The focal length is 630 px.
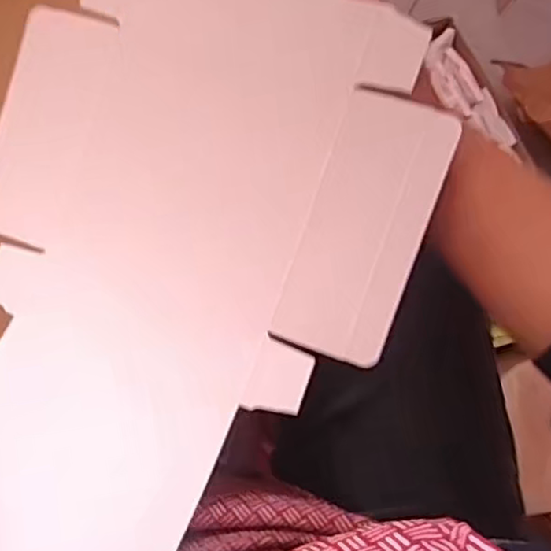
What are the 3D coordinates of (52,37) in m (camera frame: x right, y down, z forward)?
(-0.122, -0.131, 0.329)

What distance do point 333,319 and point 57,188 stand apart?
0.538 feet

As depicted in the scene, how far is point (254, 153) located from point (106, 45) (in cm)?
10.1

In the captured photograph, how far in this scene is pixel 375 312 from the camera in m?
0.32

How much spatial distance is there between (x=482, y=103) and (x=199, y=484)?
790mm

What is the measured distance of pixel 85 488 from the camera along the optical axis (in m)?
0.26

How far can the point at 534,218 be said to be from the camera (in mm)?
334

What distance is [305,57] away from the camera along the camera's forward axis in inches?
12.56

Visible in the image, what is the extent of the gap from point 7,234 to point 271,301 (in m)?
0.15

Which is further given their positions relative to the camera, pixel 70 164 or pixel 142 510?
pixel 70 164

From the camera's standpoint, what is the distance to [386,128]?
31.8 cm

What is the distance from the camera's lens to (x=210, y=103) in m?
0.33

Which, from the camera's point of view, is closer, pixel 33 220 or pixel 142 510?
pixel 142 510

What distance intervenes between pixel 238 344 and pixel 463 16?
0.95 metres

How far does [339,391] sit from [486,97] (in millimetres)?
646

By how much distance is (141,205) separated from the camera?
340mm

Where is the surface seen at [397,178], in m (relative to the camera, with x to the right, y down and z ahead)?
(0.057, -0.047, 0.318)

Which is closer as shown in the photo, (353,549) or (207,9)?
(353,549)

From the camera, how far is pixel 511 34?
1096 mm

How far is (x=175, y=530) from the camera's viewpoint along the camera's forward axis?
0.845ft

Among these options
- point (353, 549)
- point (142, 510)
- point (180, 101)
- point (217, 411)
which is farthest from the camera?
point (180, 101)

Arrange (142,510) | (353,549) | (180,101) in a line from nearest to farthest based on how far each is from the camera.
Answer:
(353,549) → (142,510) → (180,101)

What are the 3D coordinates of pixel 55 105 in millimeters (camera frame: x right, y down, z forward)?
(-122, -94, 332)
